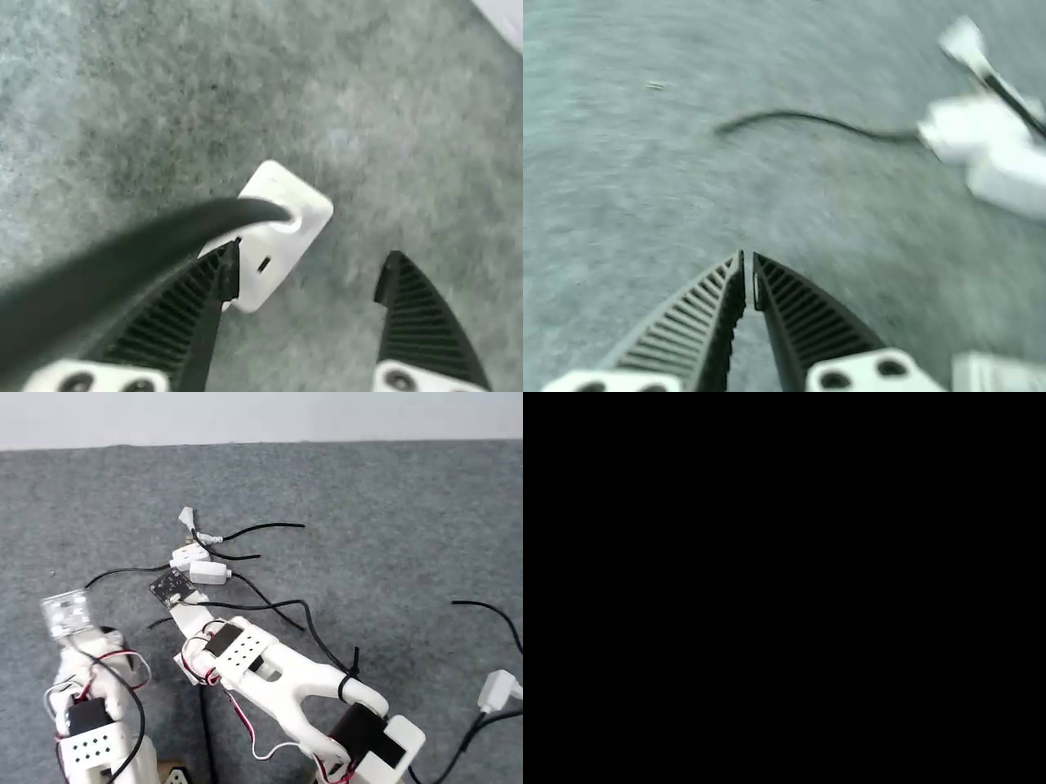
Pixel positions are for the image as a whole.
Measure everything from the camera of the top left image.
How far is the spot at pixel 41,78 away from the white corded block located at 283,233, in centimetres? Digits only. 11.2
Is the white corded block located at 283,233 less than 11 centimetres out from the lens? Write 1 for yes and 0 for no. 0
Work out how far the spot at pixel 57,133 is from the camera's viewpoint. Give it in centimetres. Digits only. 14.6
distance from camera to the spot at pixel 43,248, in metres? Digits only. 0.151
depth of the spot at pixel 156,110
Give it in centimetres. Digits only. 14.3
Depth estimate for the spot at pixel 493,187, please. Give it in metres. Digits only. 0.139
